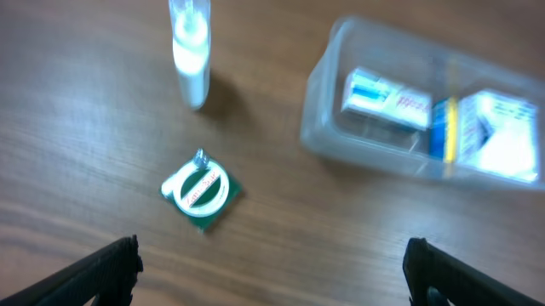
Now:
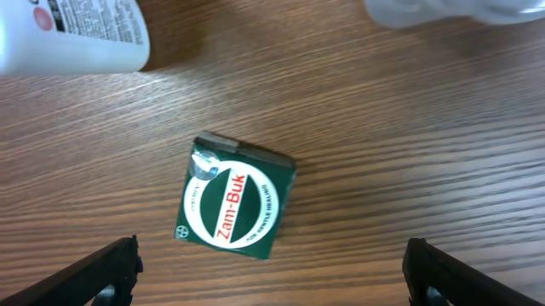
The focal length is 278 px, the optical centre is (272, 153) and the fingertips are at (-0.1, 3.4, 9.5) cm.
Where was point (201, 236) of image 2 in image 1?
[174, 196]
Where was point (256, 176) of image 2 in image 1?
[223, 178]
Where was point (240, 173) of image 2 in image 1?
[216, 172]
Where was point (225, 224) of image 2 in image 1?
[193, 195]
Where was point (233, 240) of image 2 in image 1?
[192, 207]
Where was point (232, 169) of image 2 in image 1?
[213, 169]
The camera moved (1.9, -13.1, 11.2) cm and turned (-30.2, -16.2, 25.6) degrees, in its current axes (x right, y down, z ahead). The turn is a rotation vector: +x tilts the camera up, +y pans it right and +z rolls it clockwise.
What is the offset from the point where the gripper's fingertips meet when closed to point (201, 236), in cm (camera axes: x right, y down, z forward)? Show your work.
Match in image 1: (174, 196)
Lens distortion: small
Corrected for the turn = (174, 196) rotated by (30.2, 16.2, -25.6) degrees = (248, 71)
Parallax in y = 71 - 236 = -165 px
Pixels from centre = 71 - 153 = -82 px
Depth = (focal length × move down - pixels from centre × move ahead) / parallax = (278 × (-13.1) - (-82) × 11.2) / (-165) = (-3641.8 - (-918.4)) / (-165) = -2723.4 / (-165) = 16.5 cm
Right of the camera = (x - centre x) × depth / focal length = (201 - 272) × 16.5 / 278 = -4.2 cm
Down from the camera = (y - centre y) × depth / focal length = (236 - 153) × 16.5 / 278 = 4.9 cm
Offset = (right, down, depth) - fingertips = (-4.2, 4.9, 16.5) - (-0.1, 3.4, 9.5) = (-4.1, 1.5, 7.0) cm
Between the fingers? no
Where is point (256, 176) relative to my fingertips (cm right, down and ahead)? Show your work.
Match in image 1: (223, 178)
Lens distortion: small
Corrected for the turn = (223, 178) rotated by (30.2, 16.2, -25.6) degrees = (282, 30)
Parallax in y = 30 - 176 = -146 px
Pixels from centre = 30 - 153 = -123 px
Depth = (focal length × move down - pixels from centre × move ahead) / parallax = (278 × (-13.1) - (-123) × 11.2) / (-146) = (-3641.8 - (-1377.6)) / (-146) = -2264.2 / (-146) = 15.5 cm
Right of the camera = (x - centre x) × depth / focal length = (256 - 272) × 15.5 / 278 = -0.9 cm
Down from the camera = (y - centre y) × depth / focal length = (176 - 153) × 15.5 / 278 = 1.3 cm
Offset = (right, down, depth) - fingertips = (-0.9, 1.3, 15.5) - (-0.1, 3.4, 9.5) = (-0.8, -2.1, 6.0) cm
Between the fingers? no
